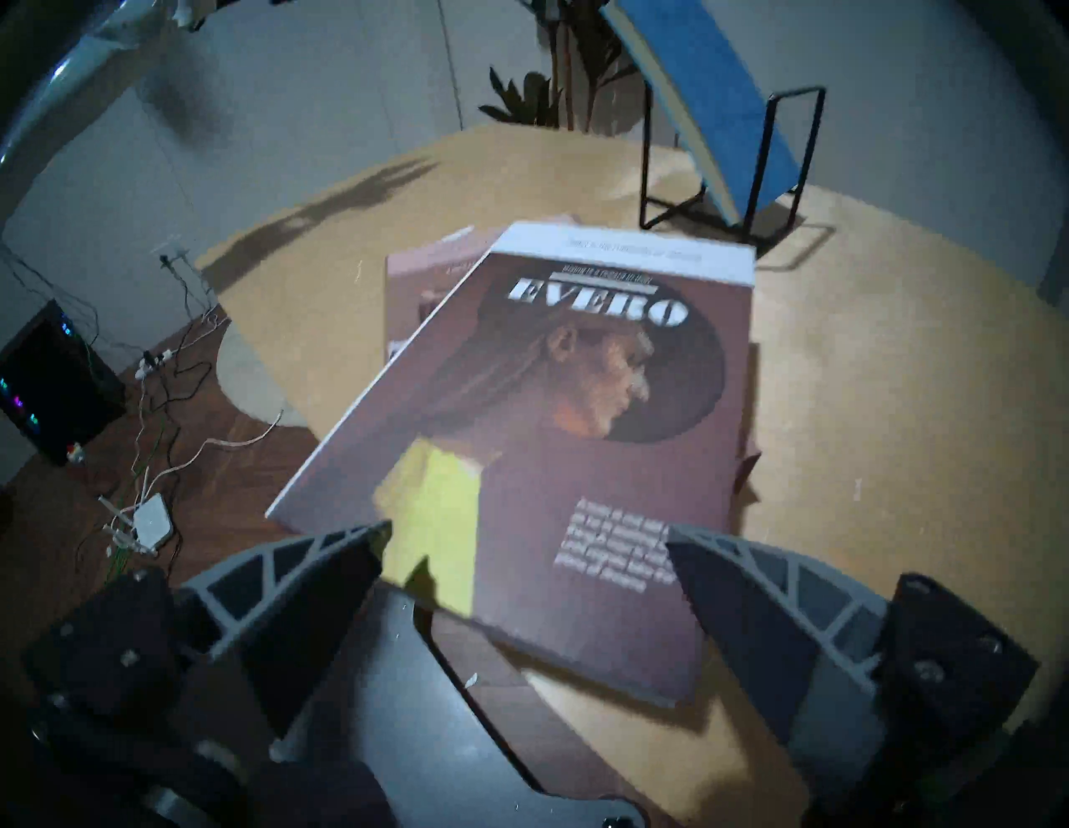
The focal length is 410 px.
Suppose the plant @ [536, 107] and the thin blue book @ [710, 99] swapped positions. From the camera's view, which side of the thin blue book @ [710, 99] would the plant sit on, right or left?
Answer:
Right
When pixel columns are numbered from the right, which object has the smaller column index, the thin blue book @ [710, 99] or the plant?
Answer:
The thin blue book
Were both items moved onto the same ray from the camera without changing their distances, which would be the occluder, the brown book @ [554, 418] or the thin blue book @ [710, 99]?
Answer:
The brown book
